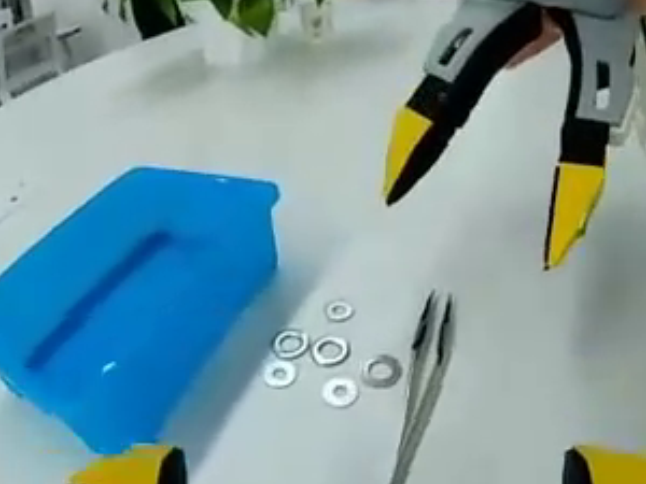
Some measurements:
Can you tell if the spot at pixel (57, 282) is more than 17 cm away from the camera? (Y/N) Y
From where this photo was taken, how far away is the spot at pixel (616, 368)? 18.5 cm
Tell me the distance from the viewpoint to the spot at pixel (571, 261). 25.5 cm
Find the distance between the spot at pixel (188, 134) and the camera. 48.0 cm
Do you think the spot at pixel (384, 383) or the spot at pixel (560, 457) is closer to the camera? the spot at pixel (560, 457)
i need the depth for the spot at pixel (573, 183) 17.2 cm
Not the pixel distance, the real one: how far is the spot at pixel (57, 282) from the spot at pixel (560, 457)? 28.2 cm
